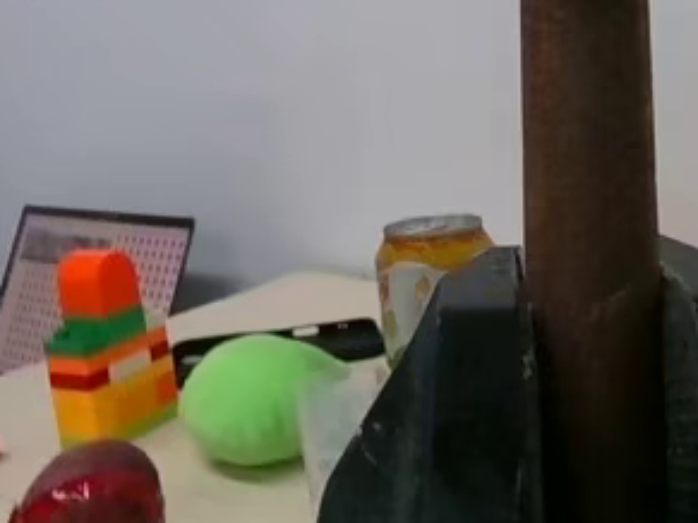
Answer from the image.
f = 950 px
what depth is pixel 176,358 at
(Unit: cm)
The depth is 73.7 centimetres.

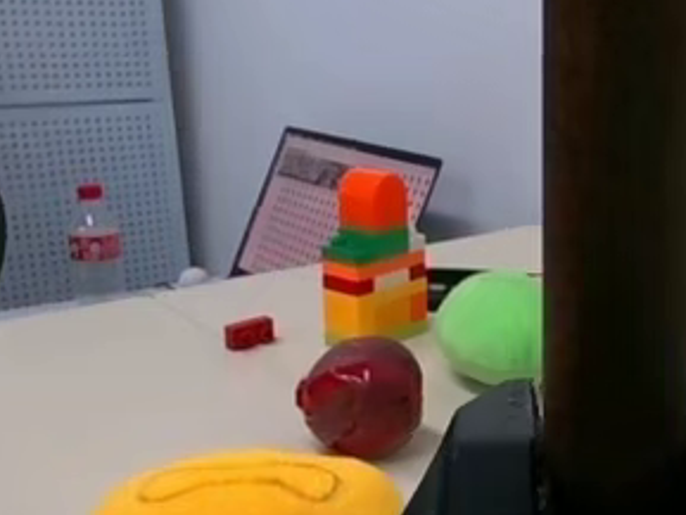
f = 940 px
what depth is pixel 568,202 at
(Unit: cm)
The depth is 6.9 centimetres.

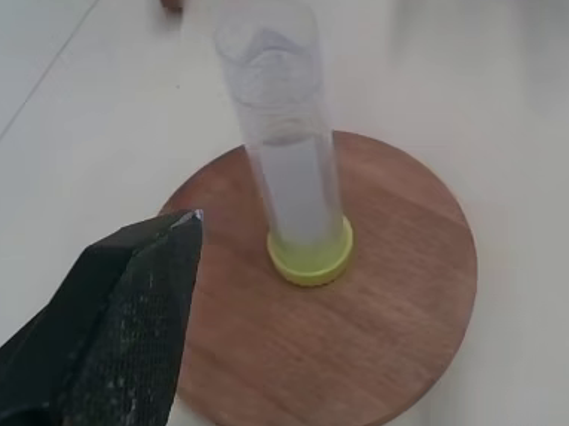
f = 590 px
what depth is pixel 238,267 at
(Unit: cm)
The depth is 24.8 centimetres.

